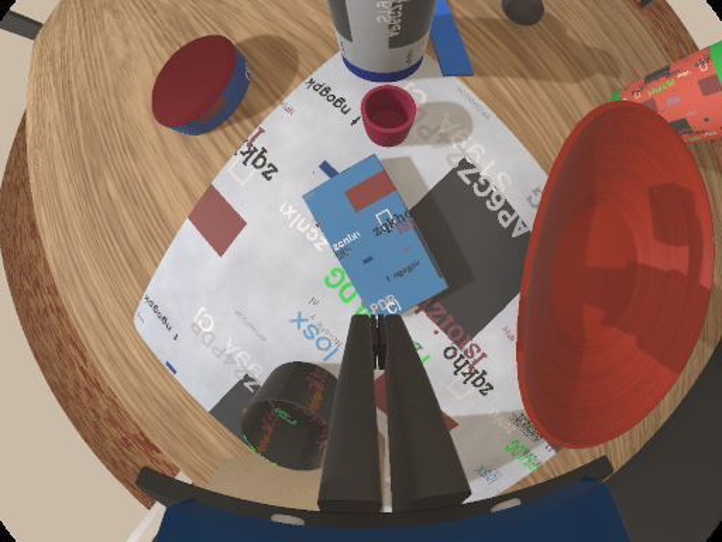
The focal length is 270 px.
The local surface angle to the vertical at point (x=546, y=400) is 41 deg.
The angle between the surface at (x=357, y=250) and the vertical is 90 deg.
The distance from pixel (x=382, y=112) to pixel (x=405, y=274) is 11.3 centimeters.
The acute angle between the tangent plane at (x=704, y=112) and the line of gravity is 0 deg.
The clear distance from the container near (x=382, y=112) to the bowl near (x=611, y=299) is 8.0 centimeters.
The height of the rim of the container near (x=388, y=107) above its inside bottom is 3.2 centimeters.
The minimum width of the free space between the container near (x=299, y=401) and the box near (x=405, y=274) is 6.0 centimeters.
